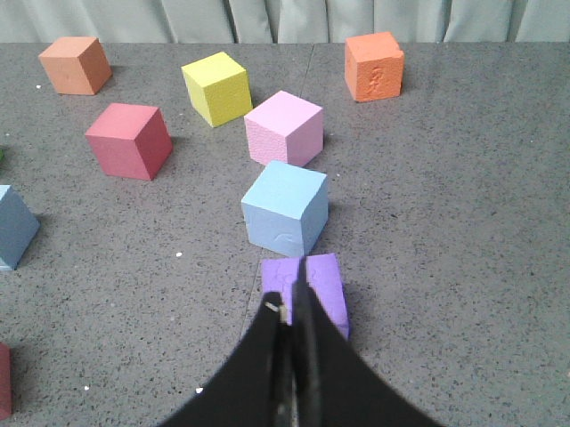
In gripper-forward terms, how far away is the blue block seen at (286,202) from the tips? Use a full sentence.
Answer:
In the pointing direction, the distance still to close between the jaws and the blue block seen at (286,202) is 25.7 cm.
